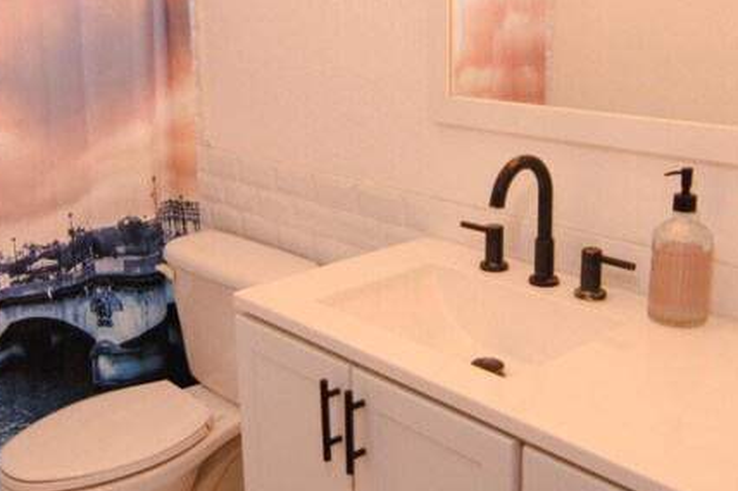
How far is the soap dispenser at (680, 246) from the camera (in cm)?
133.2
